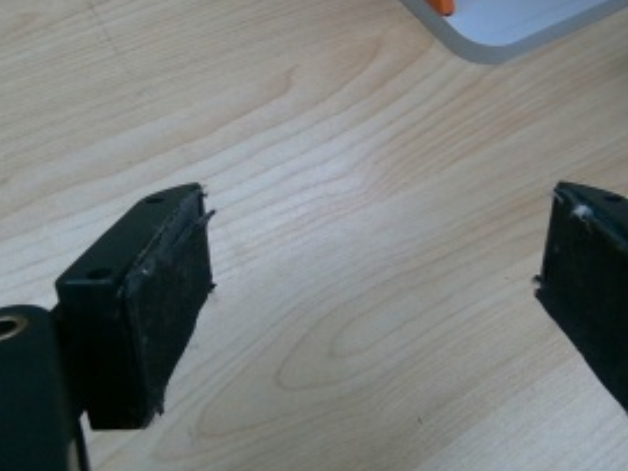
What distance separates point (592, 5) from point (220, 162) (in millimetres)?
216

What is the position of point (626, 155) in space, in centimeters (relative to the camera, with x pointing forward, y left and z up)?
(22.4, -14.6, 3.7)

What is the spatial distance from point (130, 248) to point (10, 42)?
0.226 meters

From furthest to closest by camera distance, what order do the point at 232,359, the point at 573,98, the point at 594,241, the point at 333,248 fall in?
the point at 573,98, the point at 333,248, the point at 232,359, the point at 594,241

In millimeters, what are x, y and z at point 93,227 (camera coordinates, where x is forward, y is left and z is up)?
(203, 87, 3)

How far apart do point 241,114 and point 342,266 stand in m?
0.088

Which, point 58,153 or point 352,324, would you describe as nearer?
point 352,324

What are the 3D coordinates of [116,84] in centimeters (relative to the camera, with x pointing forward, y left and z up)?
(23.8, 9.2, 7.1)

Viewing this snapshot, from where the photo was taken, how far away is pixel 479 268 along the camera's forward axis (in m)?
0.197

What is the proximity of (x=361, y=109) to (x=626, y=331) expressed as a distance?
0.174 meters

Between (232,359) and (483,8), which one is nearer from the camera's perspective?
(232,359)

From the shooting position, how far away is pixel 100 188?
0.696 ft

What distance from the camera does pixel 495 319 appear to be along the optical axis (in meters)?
0.187

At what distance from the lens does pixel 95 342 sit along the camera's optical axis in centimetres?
7.6

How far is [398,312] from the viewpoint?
188 mm

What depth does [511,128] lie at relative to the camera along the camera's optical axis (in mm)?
230

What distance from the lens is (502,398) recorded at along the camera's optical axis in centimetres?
17.4

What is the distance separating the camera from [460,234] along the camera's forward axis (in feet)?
0.669

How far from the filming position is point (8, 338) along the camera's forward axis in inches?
2.78

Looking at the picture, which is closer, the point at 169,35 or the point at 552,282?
the point at 552,282

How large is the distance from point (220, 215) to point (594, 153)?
0.564 feet

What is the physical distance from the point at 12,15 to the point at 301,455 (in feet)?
0.832

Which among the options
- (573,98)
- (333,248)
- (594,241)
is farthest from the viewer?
(573,98)
